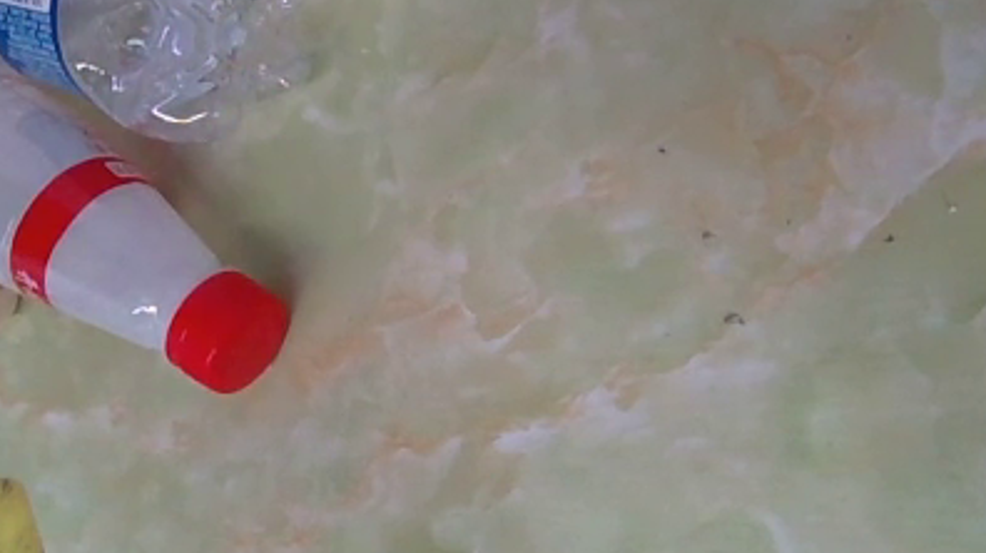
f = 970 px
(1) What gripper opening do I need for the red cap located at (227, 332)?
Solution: 3.0 centimeters
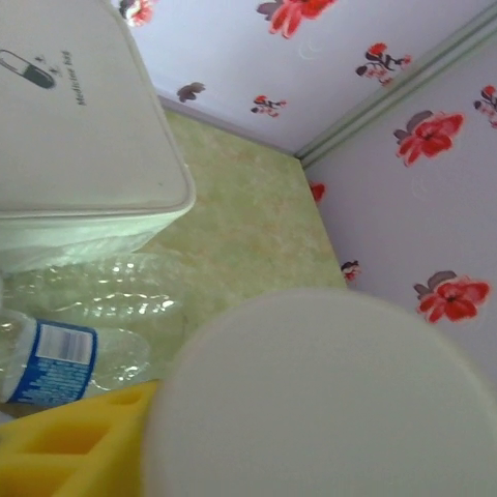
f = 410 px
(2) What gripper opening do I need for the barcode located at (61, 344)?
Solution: 2.2 centimeters
